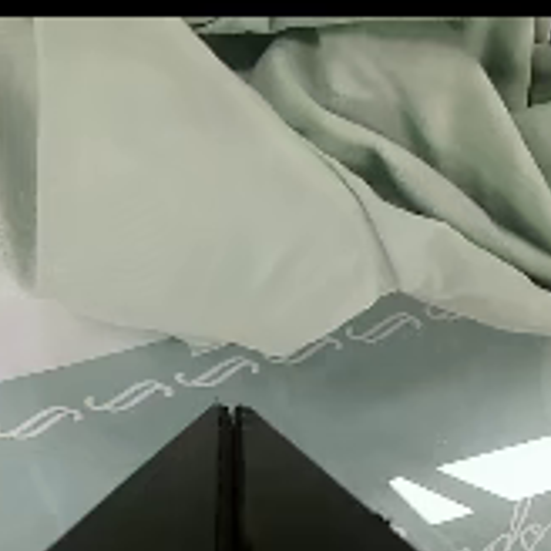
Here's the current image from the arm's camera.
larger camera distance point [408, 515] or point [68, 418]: Point [408, 515].
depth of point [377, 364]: 33.2 cm.
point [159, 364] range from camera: 30.3 cm.
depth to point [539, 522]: 37.4 cm.
